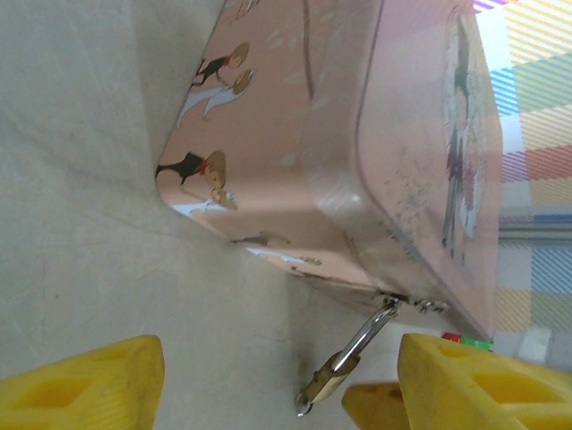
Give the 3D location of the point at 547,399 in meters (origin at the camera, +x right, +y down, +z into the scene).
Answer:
(0.045, 0.032, 0.064)

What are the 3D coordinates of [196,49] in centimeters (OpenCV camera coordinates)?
(-3.9, -7.3, 16.0)

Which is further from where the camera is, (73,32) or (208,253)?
(208,253)

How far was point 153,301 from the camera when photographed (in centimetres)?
14.1

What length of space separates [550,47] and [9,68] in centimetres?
52.8

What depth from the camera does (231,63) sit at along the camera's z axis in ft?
0.466

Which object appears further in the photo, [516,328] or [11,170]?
[516,328]

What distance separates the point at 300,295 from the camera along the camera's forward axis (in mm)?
221

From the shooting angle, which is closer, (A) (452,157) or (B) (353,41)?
(B) (353,41)

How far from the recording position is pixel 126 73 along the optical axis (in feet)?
0.438

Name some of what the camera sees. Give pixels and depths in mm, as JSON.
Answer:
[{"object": "padlock", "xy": [335, 374], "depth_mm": 199}]

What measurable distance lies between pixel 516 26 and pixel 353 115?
0.445m

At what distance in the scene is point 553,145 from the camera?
56.1 cm

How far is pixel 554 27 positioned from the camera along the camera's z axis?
0.410 metres

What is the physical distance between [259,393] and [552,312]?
0.727 metres

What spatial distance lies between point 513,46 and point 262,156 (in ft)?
1.536

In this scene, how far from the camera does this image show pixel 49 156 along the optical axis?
112 millimetres

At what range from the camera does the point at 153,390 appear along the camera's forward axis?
0.281 feet
